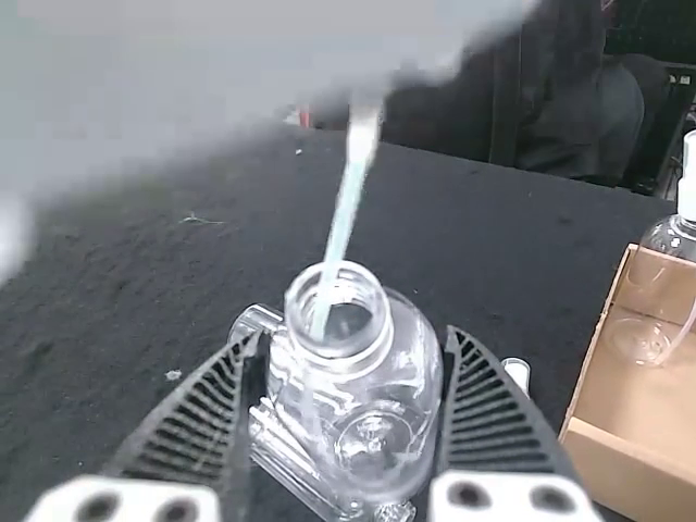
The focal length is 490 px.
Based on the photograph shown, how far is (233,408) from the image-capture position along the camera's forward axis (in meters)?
0.10

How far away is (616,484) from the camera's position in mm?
225

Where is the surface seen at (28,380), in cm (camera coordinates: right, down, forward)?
(-21.0, 8.4, 33.3)

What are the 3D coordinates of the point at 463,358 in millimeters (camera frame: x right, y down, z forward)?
(28, 24, 115)

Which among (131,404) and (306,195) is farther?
(306,195)

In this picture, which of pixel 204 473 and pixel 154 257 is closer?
pixel 204 473

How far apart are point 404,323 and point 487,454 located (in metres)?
0.04

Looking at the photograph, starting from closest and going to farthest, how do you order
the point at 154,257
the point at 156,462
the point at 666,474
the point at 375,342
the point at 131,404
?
the point at 156,462 → the point at 375,342 → the point at 666,474 → the point at 131,404 → the point at 154,257

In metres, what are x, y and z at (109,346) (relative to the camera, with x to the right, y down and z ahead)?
(-0.163, 0.063, 0.347)

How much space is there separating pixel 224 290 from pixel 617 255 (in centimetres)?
29.3

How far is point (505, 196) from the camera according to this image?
1.400 feet

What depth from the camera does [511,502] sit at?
0.251 ft

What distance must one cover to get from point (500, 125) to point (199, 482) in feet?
2.56

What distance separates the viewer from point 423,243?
1.291 feet

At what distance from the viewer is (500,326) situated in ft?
1.08

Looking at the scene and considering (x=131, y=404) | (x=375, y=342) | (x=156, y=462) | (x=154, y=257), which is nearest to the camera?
(x=156, y=462)

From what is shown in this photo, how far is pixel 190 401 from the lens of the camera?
0.10m

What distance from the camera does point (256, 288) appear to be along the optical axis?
1.224 ft

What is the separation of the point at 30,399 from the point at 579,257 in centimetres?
39.1

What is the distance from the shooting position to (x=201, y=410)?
0.10 m

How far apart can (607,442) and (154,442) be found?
0.655ft

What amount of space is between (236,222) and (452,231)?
0.19 m
